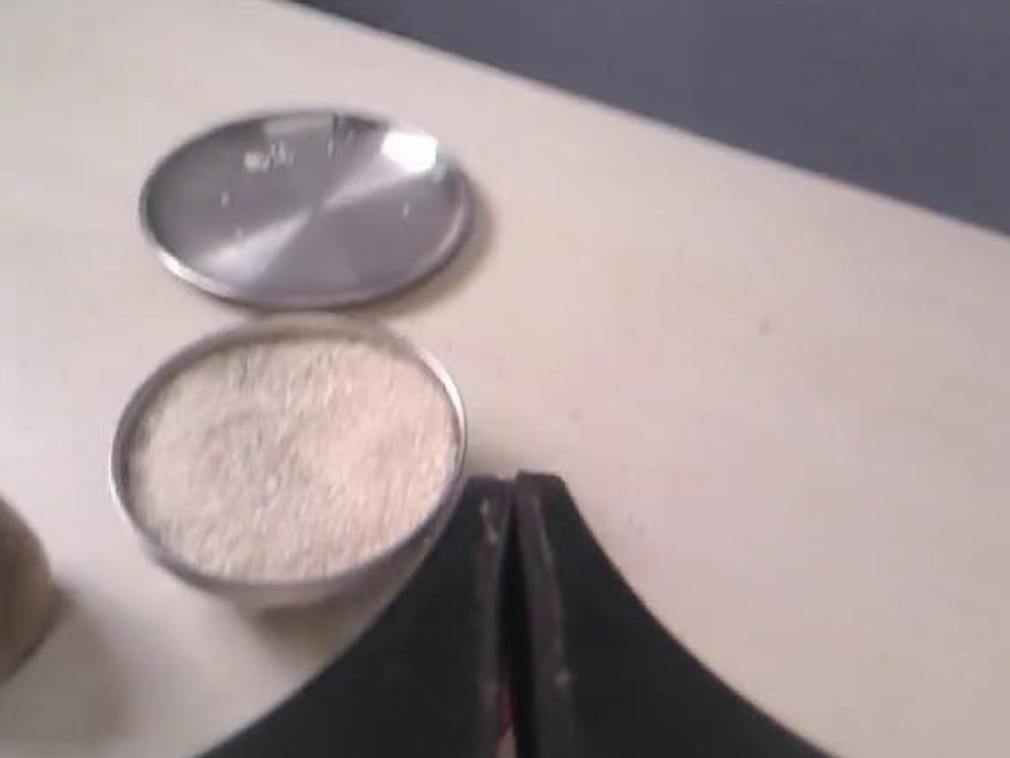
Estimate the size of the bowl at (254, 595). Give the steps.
True span ≈ 13.4 cm
Edges: (135, 535), (449, 378)
Apparent span = √((449 - 135)² + (535 - 378)²) = 351 px
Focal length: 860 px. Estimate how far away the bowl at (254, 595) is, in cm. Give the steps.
Distance = focal length · true span / apparent span = 860 · 13.4 / 351 = 32.8 cm
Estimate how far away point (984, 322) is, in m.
0.535
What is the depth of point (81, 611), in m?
0.354
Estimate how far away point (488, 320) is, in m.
0.495
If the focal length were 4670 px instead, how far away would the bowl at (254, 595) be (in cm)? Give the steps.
Distance = focal length · true span / apparent span = 4670 · 13.4 / 351 = 178.3 cm
